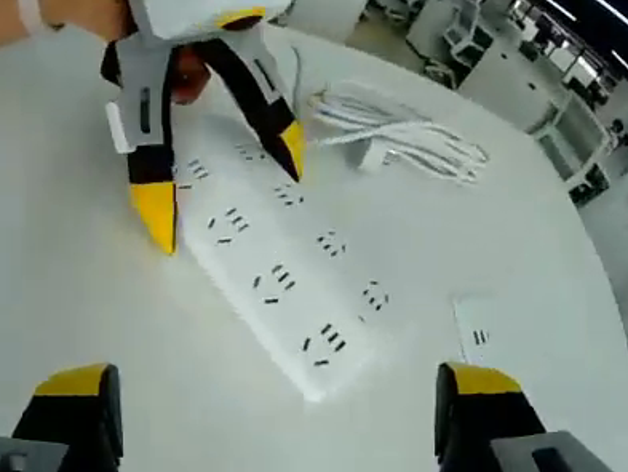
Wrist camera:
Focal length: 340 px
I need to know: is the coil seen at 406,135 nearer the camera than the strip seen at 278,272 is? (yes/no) no
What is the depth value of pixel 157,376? Depth: 15.9 centimeters.
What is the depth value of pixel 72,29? Roughly 28.3 centimeters.
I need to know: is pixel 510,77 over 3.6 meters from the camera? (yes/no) no
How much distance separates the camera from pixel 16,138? Somewhere near 18.6 centimeters.
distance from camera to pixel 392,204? 31.6 centimeters.
